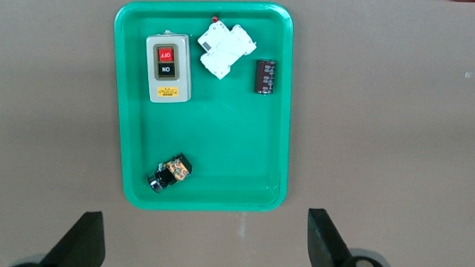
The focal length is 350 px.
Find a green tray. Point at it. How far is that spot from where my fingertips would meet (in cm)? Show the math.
Where the fingertips would meet: at (207, 216), depth ≈ 16.4 cm
Green tray: at (231, 130), depth ≈ 56.3 cm
Forward = object depth - fingertip depth = 56.3 - 16.4 = 39.9 cm
Right of the fingertips ≈ 1.4 cm
Down from the fingertips ≈ 1.0 cm
Total distance = sqrt(forward^2 + right^2 + down^2) = sqrt(39.9^2 + 1.4^2 + 1.0^2) = 39.9 cm
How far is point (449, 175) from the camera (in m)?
0.576
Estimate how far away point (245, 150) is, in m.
0.569
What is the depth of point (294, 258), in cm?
61.1
